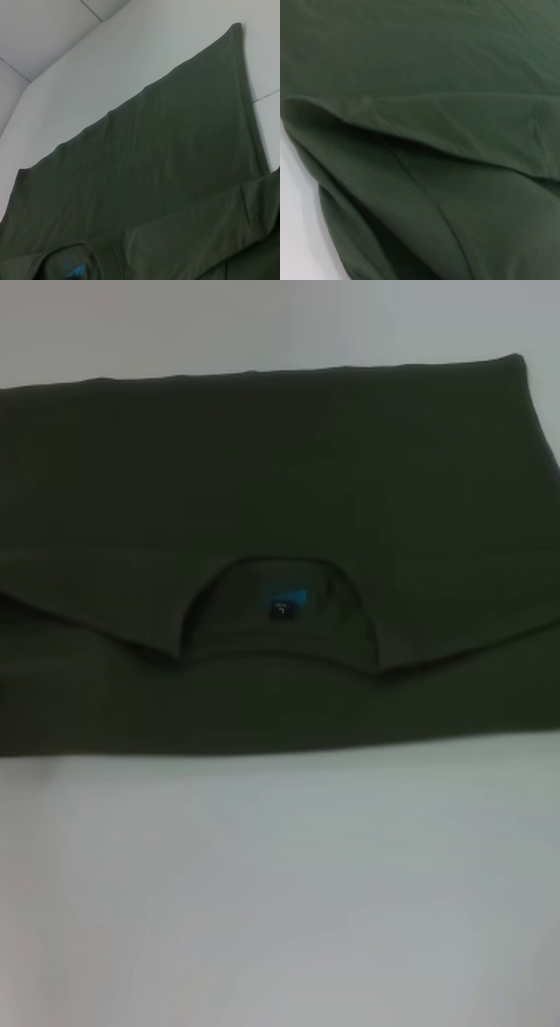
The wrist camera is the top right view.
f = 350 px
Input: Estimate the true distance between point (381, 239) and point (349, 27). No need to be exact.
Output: 210 mm.
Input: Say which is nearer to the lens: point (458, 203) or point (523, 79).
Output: Point (458, 203).
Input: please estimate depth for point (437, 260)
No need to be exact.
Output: 212 mm.
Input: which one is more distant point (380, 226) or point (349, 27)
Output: Point (349, 27).
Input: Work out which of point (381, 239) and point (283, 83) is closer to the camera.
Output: Point (381, 239).
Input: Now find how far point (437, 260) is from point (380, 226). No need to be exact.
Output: 39 mm.
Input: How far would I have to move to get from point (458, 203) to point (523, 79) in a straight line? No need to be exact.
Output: 189 mm.
